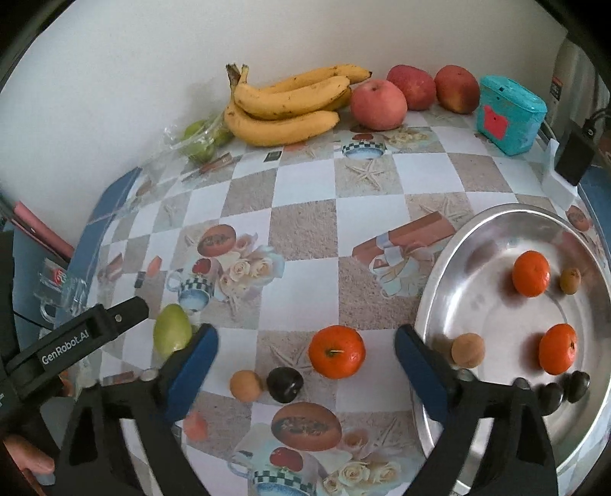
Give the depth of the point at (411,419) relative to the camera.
12.4 cm
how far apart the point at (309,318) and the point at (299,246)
6.5 cm
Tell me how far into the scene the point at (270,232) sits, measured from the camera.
22.5 cm
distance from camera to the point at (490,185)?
17.8 cm
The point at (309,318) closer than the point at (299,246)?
yes
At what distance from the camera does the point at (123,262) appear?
29.0 cm
